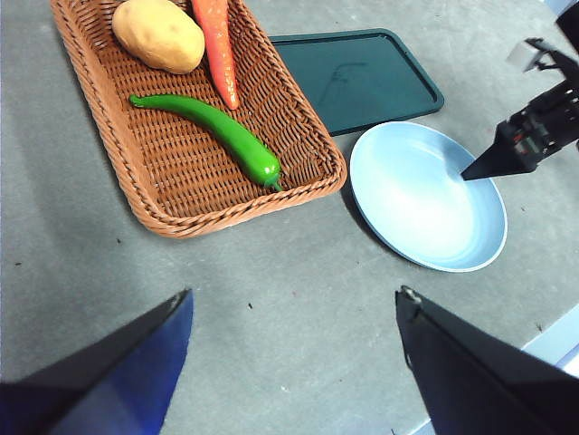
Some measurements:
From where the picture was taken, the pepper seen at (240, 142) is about fifteen inches away.
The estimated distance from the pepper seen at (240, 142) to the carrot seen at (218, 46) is five inches.
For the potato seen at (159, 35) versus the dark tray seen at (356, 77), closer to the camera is the potato.
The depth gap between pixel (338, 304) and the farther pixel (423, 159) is five inches.
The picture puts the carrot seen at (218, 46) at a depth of seventeen inches.
